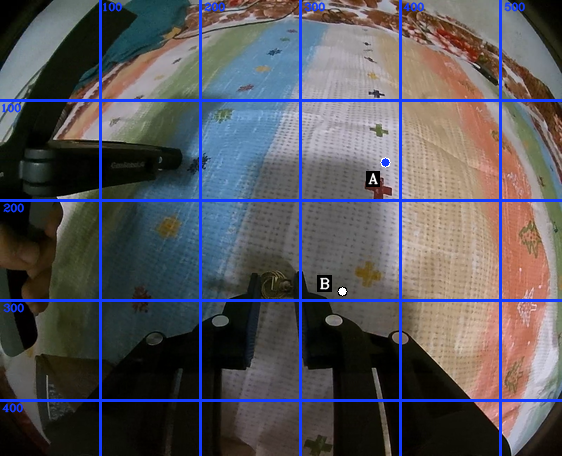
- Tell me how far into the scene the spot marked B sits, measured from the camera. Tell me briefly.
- Around 11.5 centimeters.
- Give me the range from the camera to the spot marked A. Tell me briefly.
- Somewhere near 14.3 centimeters.
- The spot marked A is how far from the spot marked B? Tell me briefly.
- The distance is about 9.9 centimeters.
